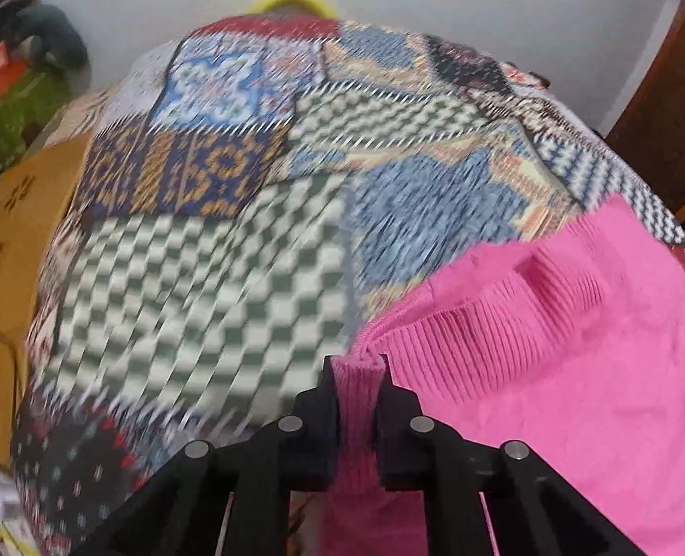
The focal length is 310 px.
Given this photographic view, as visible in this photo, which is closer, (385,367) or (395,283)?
(385,367)

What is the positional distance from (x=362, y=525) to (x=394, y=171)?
0.666 ft

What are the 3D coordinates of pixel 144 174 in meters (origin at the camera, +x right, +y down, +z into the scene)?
(-0.191, -0.100, 0.238)

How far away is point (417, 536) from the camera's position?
0.081 meters

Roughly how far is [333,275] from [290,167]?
0.123m

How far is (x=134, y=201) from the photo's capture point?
0.741ft

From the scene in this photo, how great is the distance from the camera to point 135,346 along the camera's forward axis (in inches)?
5.94

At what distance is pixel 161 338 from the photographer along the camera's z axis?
6.25 inches

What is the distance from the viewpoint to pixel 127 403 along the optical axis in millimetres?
131

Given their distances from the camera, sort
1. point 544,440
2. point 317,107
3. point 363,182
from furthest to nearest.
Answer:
point 317,107 > point 363,182 > point 544,440

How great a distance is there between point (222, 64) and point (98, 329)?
1.111ft

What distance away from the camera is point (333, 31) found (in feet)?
1.230

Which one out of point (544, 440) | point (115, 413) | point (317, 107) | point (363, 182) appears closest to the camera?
point (544, 440)

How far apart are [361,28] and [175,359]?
1.752ft

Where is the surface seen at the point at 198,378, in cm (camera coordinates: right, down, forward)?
(-8.0, 5.4, 14.8)

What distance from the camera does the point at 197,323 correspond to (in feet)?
0.560

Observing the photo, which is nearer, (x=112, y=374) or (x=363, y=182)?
(x=112, y=374)

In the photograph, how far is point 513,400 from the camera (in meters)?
0.104

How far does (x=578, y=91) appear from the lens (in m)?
1.193

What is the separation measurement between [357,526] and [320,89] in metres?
0.378

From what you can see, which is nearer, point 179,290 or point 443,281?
point 443,281

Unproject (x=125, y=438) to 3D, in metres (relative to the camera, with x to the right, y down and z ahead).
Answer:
(-0.119, 0.085, 0.117)

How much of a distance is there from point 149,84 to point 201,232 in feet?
0.875
